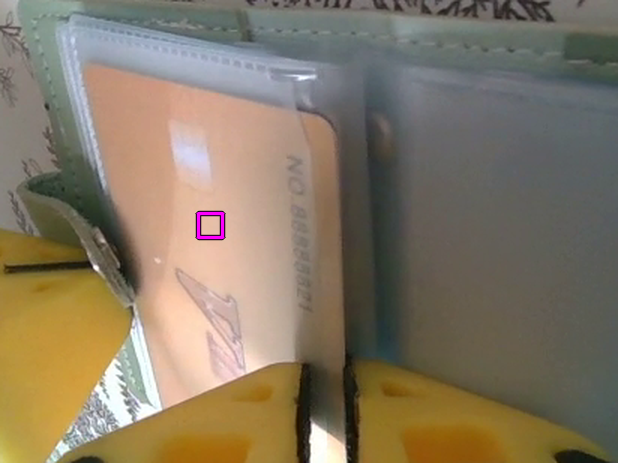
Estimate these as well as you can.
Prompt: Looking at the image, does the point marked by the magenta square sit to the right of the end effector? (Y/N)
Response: N.

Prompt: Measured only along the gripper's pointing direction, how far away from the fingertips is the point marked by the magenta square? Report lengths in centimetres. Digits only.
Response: 1.3

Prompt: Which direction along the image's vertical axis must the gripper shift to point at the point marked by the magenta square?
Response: up

